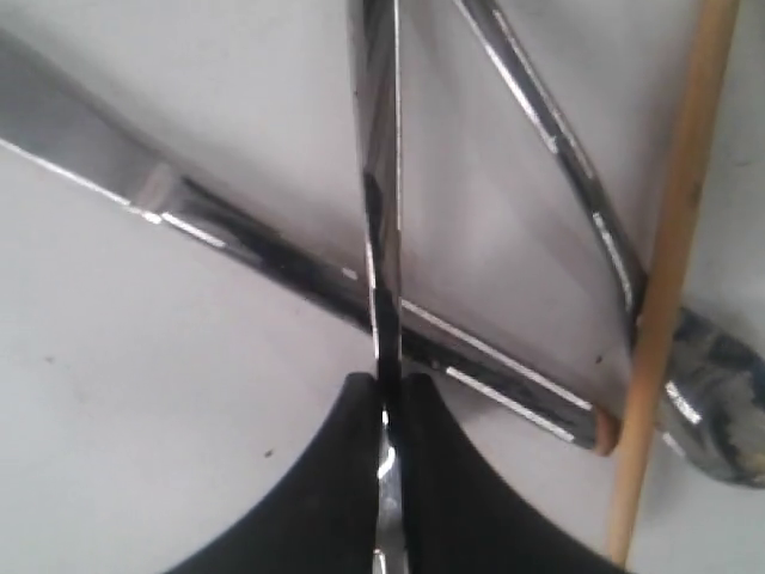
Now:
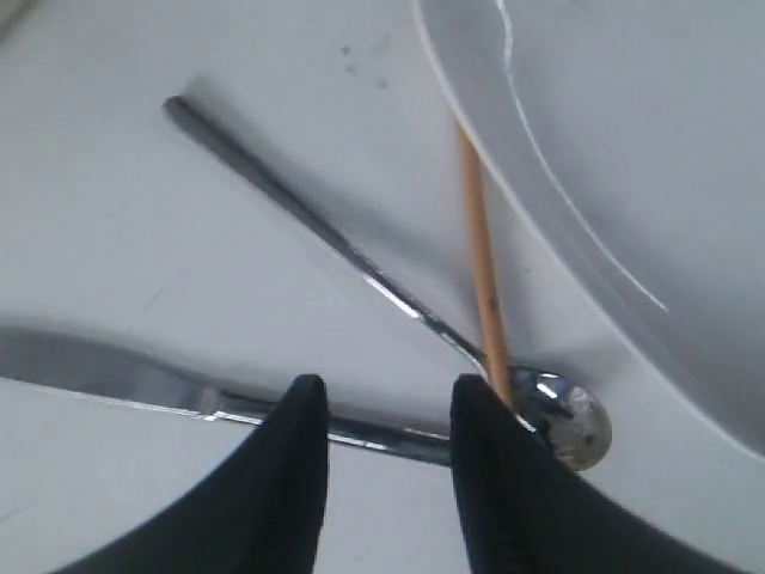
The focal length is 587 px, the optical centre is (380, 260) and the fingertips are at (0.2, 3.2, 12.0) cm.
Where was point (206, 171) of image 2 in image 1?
out of view
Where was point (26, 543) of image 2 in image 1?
out of view
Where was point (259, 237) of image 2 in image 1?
out of view
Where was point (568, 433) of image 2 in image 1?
[758, 437]
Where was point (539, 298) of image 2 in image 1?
[752, 212]
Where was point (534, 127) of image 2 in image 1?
out of view
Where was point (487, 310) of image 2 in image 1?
[681, 201]
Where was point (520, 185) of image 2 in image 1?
out of view
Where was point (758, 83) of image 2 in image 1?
out of view
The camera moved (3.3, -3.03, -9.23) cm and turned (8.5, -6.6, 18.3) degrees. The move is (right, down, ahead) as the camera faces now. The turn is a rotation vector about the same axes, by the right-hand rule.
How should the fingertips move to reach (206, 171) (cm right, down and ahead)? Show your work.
In image 1: out of view, so can't triangulate
Estimated depth ≈ 21.9 cm
Right of the camera = (x − centre x) × depth / focal length = (206 − 380) × 21.9 / 587 = -6.5 cm
Down from the camera = (y − centre y) × depth / focal length = (171 − 260) × 21.9 / 587 = -3.3 cm
From the fingertips = (right, down, depth) − fingertips = (-6.5, -3.3, 21.9) − (0.2, 3.2, 12.0) = (-6.7, -6.5, 9.9) cm
Between the fingers? no
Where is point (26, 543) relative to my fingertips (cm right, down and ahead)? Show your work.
In image 1: out of view, so can't triangulate
Estimated depth ≈ 20.7 cm
Right of the camera = (x − centre x) × depth / focal length = (26 − 380) × 20.7 / 587 = -12.5 cm
Down from the camera = (y − centre y) × depth / focal length = (543 − 260) × 20.7 / 587 = 10.0 cm
From the fingertips = (right, down, depth) − fingertips = (-12.5, 10.0, 20.7) − (0.2, 3.2, 12.0) = (-12.7, 6.8, 8.7) cm
Between the fingers? no
